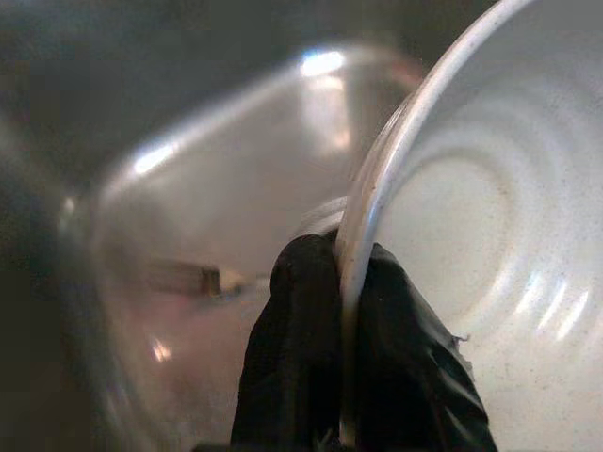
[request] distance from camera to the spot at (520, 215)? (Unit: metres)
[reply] Roughly 0.14 metres.
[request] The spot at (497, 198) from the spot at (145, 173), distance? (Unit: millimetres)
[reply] That's roughly 254 millimetres.
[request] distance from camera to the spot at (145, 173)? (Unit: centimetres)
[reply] It's 30 centimetres away.
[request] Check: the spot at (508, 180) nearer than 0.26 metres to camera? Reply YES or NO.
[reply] YES.
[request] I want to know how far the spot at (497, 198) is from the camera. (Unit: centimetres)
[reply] It's 13 centimetres away.
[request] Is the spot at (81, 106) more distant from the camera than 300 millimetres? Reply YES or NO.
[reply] NO.
